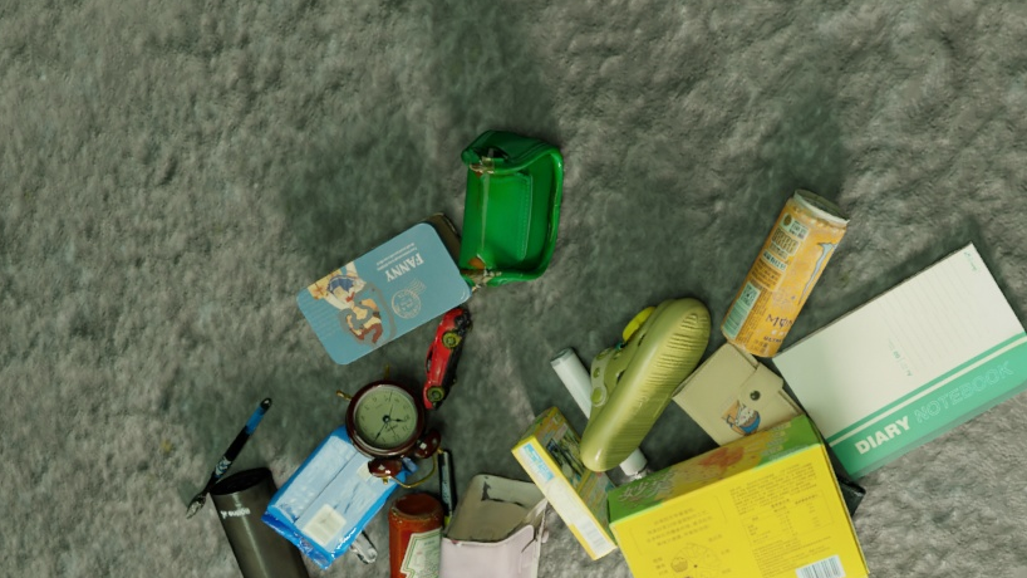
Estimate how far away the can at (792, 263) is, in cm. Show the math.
Edge pixels: (826, 199), (741, 348)
Real size across the line of sight ≈ 15.4 cm
Size in pixels = √((826 − 741)² + (348 − 199)²) = 172 px
Focal length ≈ 1150 px
Depth = focal length × real size / size in pixels = 1150 × 15.4 / 172 = 103.0 cm
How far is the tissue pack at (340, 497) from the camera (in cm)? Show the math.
Edge pixels: (410, 461), (322, 569)
Real size across the line of sight ≈ 14.7 cm
Size in pixels = √((410 − 322)² + (569 − 461)²) = 139 px
Depth = focal length × real size / size in pixels = 1150 × 14.7 / 139 = 121.6 cm
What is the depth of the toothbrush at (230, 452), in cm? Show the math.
Edge pixels: (270, 398), (187, 517)
Real size across the line of sight ≈ 15.8 cm
Size in pixels = √((270 − 187)² + (517 − 398)²) = 145 px
Depth = focal length × real size / size in pixels = 1150 × 15.8 / 145 = 125.3 cm
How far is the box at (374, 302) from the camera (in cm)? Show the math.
Edge pixels: (314, 333), (453, 257)
Real size across the line of sight ≈ 15.4 cm
Size in pixels = √((453 − 314)² + (333 − 257)²) = 158 px
Depth = focal length × real size / size in pixels = 1150 × 15.4 / 158 = 112.1 cm
